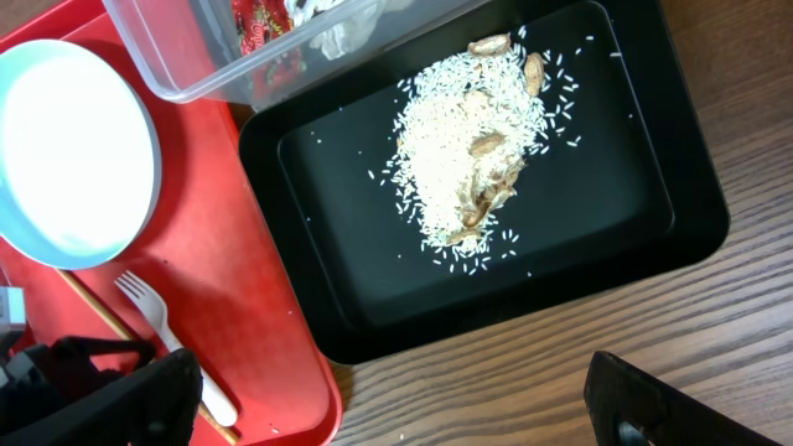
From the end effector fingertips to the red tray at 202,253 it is 286 mm.
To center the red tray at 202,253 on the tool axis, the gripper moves 160 mm left and 91 mm down.
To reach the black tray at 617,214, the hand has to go right.
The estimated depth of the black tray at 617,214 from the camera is 272 mm.
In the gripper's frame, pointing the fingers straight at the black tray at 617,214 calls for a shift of 152 mm right and 37 mm down.
